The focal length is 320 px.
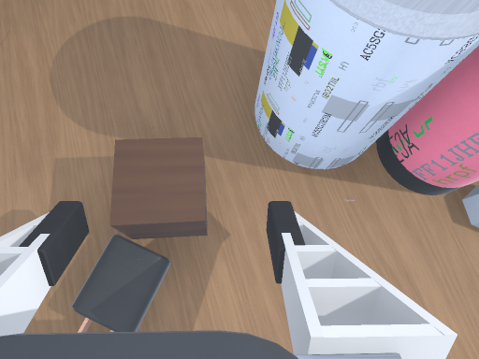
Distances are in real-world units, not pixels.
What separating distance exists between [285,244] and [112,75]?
0.510 feet

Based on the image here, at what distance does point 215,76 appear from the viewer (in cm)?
20.4

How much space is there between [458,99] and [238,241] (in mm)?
119

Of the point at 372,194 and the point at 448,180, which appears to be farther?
the point at 372,194

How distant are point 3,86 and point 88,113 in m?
0.054

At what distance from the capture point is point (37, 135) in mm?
182

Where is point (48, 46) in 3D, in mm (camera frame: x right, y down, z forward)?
(-121, -84, 202)

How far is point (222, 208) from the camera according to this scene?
176 mm

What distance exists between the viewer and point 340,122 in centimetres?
13.3

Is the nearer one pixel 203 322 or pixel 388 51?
pixel 388 51

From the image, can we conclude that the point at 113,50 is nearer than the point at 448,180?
No

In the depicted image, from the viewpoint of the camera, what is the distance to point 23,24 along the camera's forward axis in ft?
0.677

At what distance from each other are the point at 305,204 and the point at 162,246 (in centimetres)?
8.1

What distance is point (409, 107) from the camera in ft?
0.426

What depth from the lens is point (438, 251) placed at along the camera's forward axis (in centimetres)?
17.7

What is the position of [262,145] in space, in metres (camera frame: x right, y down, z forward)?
(0.014, -0.020, 0.190)

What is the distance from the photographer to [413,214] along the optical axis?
183 mm
